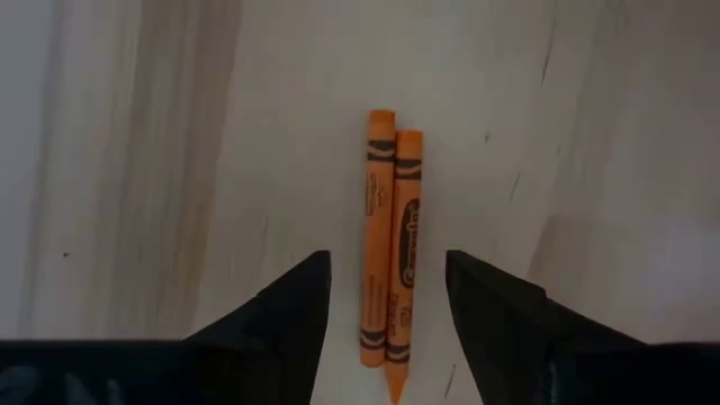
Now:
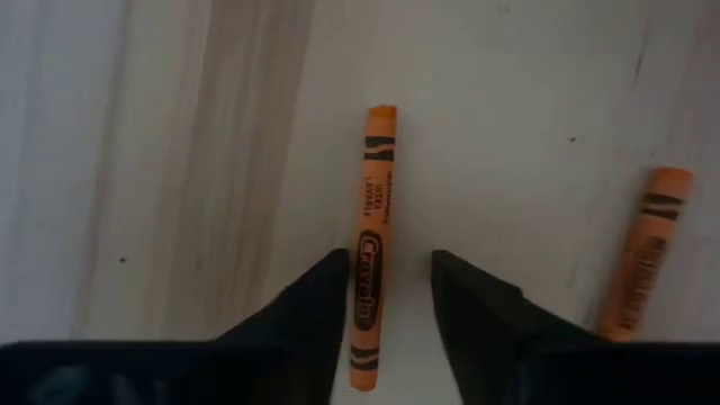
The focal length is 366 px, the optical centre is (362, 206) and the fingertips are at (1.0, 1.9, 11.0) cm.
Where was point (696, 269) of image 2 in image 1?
[592, 253]
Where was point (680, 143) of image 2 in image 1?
[580, 139]
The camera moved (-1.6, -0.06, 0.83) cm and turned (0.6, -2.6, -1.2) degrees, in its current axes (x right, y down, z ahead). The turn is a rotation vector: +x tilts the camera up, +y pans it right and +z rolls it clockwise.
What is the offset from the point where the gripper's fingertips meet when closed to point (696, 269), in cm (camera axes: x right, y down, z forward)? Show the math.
In image 1: (592, 253)
Lens distortion: small
Without the rotation = (592, 253) rotated by (-0.6, 2.6, 1.2) degrees = (615, 264)
Disparity in x = 615 - 696 = -81 px
Pixels from centre = 615 - 362 = 253 px
Depth = (focal length × move right - pixels from centre × move ahead) / disparity = (366 × (-1.6) - 253 × 0.83) / (-81) = (-585.6 - 209.99) / (-81) = -795.59 / (-81) = 9.8 cm
Right of the camera = (x - centre x) × depth / focal length = (696 - 362) × 9.8 / 366 = 8.9 cm
Down from the camera = (y - centre y) × depth / focal length = (269 - 206) × 9.8 / 366 = 1.7 cm
Offset = (right, down, depth) - fingertips = (8.9, 1.7, 9.8) - (1.0, 1.9, 11.0) = (7.9, -0.2, -1.2) cm
Would the fingertips close on that exact spot? no
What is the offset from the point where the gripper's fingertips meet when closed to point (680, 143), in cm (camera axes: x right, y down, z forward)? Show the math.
In image 1: (580, 139)
Lens distortion: small
Without the rotation = (580, 139) rotated by (-0.6, 2.6, 1.2) degrees = (604, 146)
Disparity in x = 604 - 680 = -76 px
Pixels from centre = 604 - 362 = 242 px
Depth = (focal length × move right - pixels from centre × move ahead) / disparity = (366 × (-1.6) - 242 × 0.83) / (-76) = (-585.6 - 200.86) / (-76) = -786.46 / (-76) = 10.3 cm
Right of the camera ≈ 9.1 cm
Down from the camera ≈ -1.8 cm
Offset = (right, down, depth) - fingertips = (9.1, -1.8, 10.3) - (1.0, 1.9, 11.0) = (8.1, -3.7, -0.7) cm
Would the fingertips close on that exact spot? no
